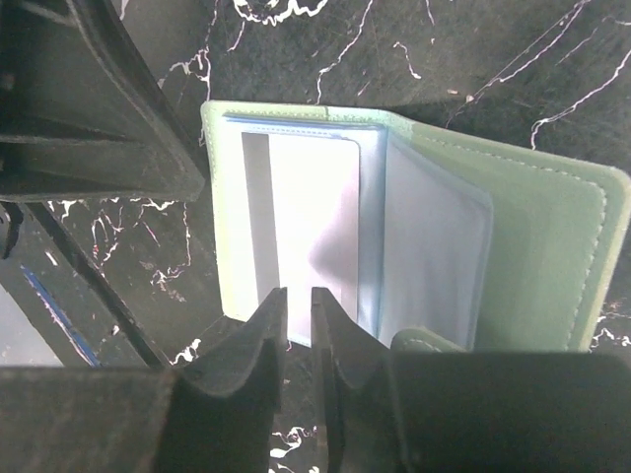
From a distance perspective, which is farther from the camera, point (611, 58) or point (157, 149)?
point (157, 149)

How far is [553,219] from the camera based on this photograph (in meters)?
0.125

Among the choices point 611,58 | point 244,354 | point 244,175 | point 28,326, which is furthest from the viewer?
point 28,326

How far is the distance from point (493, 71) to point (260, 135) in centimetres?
8.2

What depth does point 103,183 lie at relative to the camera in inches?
6.18

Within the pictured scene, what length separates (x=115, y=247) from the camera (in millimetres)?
258

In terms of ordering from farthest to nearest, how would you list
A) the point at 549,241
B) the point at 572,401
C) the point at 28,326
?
the point at 28,326, the point at 549,241, the point at 572,401

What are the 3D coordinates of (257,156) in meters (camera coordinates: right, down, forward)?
(-0.022, -0.031, 0.166)

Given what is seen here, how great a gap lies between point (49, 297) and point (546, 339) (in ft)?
1.171

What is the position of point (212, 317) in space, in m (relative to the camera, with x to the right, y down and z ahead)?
(-0.056, 0.045, 0.232)

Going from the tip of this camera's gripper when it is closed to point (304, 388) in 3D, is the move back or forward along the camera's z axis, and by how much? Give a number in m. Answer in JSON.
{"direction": "forward", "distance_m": 0.065}

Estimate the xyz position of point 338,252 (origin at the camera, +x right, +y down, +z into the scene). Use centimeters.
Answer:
(0.9, 0.6, 16.2)

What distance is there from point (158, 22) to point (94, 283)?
7.69 inches

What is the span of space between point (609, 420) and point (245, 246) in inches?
6.54

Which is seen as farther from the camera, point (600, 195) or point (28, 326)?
point (28, 326)

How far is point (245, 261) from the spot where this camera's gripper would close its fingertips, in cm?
5.1

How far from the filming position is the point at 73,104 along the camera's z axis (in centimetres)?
13.3

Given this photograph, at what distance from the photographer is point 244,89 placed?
0.546 ft

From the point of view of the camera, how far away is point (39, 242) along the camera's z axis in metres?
0.318

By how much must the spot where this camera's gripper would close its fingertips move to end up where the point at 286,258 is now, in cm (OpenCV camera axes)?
(-0.6, -1.1, 2.8)

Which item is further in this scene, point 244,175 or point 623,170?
point 244,175

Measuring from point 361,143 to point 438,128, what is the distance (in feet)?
0.081

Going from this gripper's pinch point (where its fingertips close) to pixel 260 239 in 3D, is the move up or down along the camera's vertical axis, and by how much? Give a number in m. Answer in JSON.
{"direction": "up", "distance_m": 0.019}

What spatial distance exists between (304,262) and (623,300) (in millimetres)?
106

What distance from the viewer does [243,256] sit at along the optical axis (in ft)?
0.629

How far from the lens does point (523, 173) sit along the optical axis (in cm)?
12.5

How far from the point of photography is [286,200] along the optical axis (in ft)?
0.546
